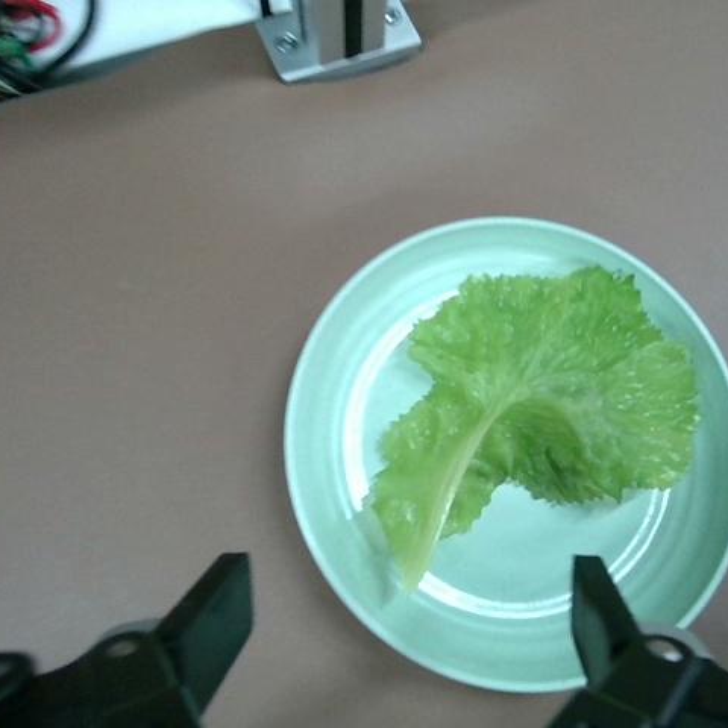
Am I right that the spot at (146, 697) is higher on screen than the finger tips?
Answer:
No
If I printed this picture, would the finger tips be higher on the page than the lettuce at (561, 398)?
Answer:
No
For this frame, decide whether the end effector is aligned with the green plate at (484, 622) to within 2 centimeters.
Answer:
No
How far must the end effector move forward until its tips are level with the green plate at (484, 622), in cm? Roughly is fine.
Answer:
6
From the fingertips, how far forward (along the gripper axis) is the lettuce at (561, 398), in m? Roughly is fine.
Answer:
0.08
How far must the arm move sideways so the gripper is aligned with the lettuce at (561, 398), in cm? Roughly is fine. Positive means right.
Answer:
+6
